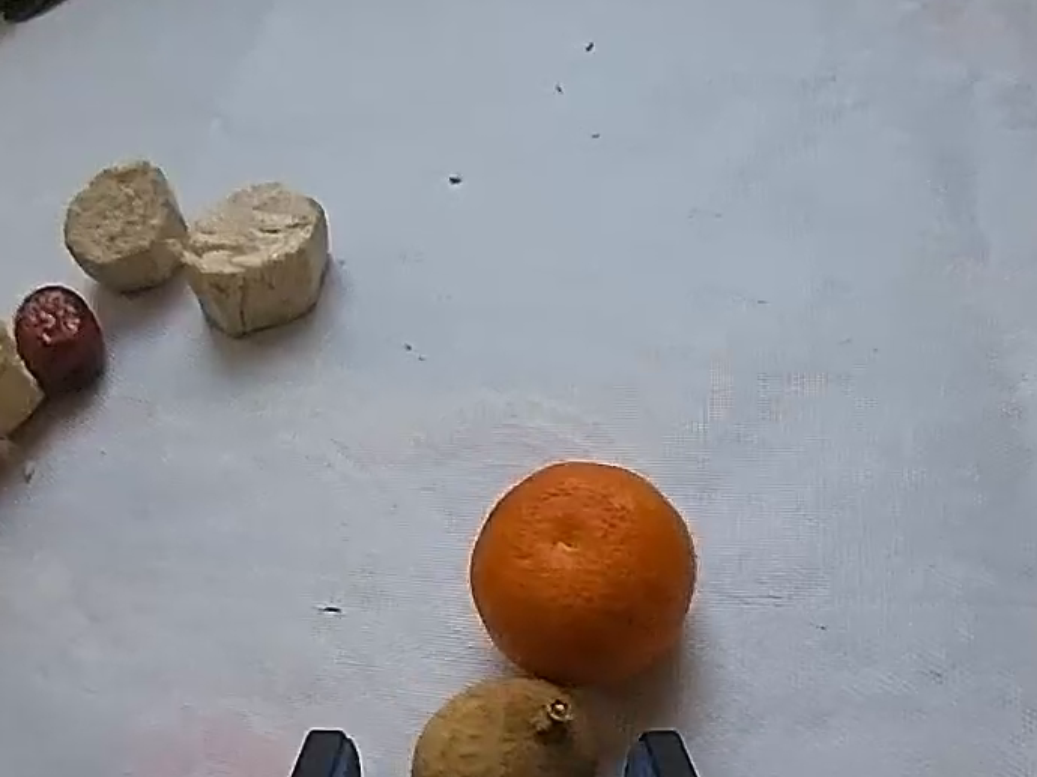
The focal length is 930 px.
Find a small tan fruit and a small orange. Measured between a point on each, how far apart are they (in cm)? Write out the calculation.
Small tan fruit: at (507, 750), depth: about 11.5 cm
Small orange: at (582, 568), depth: about 12.0 cm
Gap in the image plane: about 2.5 cm
Depth gap = 12.0 - 11.5 = 0.5 cm
Total distance = sqrt(gap in the image plane^2 + depth gap^2) = sqrt(2.5^2 + 0.5^2) = 2.5 cm
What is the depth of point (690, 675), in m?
0.135
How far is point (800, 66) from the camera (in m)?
0.196
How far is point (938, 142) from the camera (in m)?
0.176
